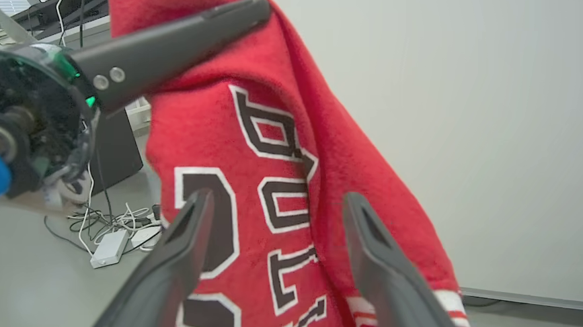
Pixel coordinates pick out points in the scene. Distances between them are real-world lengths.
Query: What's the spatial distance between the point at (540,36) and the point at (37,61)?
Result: 25.1 in.
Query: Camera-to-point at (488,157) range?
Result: 23.5 in.
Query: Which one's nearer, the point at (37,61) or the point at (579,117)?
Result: The point at (37,61).
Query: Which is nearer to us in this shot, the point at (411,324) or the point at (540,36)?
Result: The point at (411,324).
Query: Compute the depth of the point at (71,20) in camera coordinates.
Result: 40.6 in.
